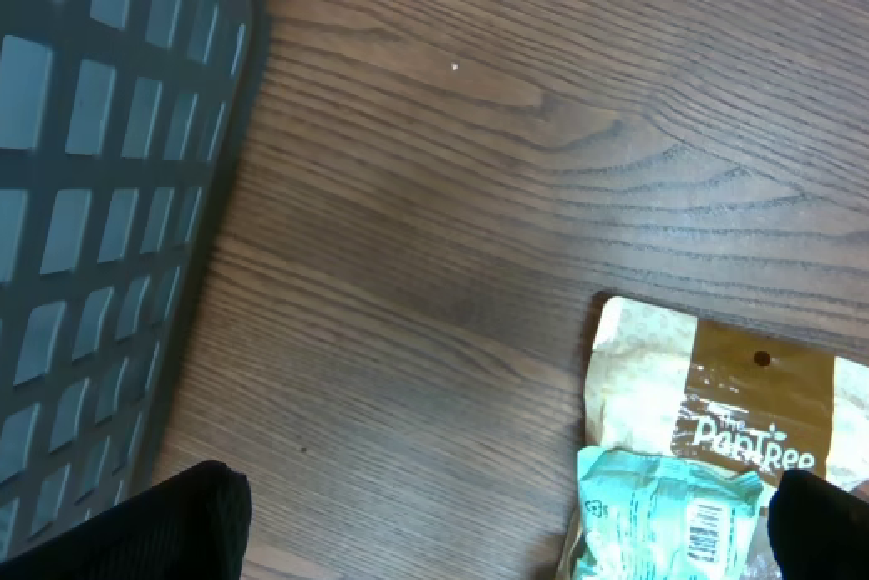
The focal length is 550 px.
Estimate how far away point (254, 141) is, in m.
0.268
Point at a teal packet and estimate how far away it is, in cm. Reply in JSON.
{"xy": [669, 515], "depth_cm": 23.6}
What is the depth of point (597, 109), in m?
0.255
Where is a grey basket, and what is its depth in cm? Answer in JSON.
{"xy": [104, 77], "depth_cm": 14.8}
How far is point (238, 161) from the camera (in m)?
0.270
